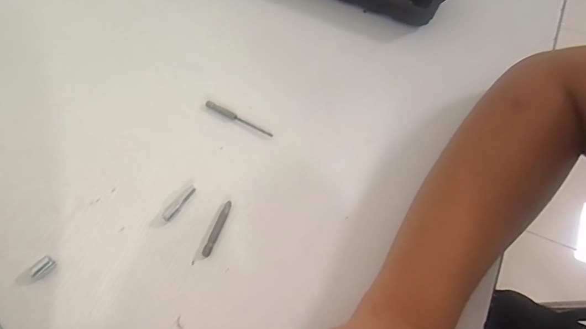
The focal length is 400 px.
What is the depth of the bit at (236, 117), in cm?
38.2
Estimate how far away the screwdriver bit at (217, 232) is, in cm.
33.7
